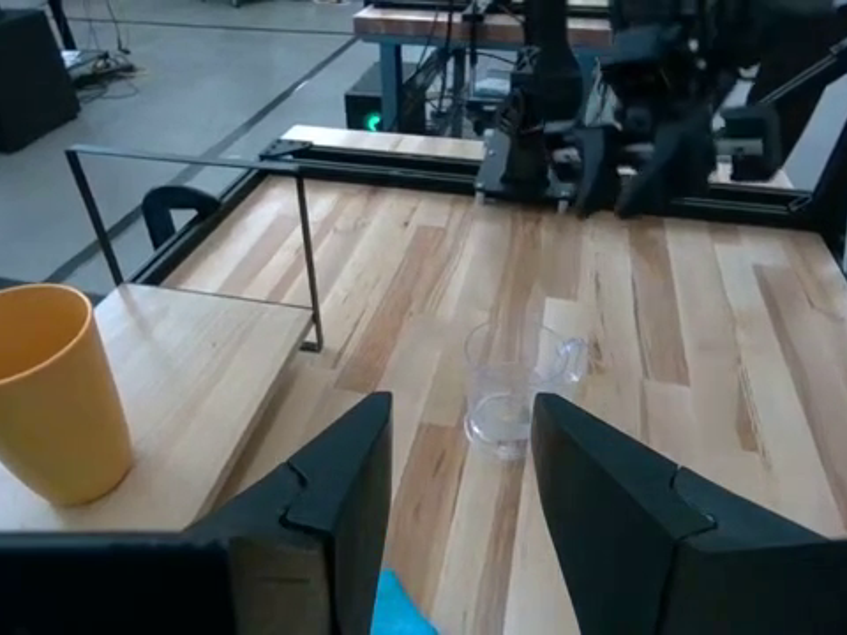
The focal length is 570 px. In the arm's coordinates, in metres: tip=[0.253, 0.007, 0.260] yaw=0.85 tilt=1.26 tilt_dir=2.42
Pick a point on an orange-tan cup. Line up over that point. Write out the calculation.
Orange-tan cup: pixel (6, 360)
Going straight down, the gripper lands: below the image
Error right in the image ≈ -0.256 m
Error up in the image ≈ 0.175 m
Image right, in the arm's axes = (cos(yaw), sin(yaw)) = (cos(0.85), sin(0.85)) = (0.660, 0.751)
Image up, in the arm's axes = (-sin(yaw), cos(yaw)) = (-0.751, 0.660)
Move = error right · image right + error up · image up = -0.256 · (0.660, 0.751) + 0.175 · (-0.751, 0.660) = (-0.300, -0.077) m
Target = tip + move = (0.253, 0.007) + (-0.300, -0.077) = (-0.047, -0.070) m
Length of the move = √((-0.300)² + (-0.077)²) = 0.310 m
Already lined up (within 0.02 m)? 0.310 ≥ 0.02, so no
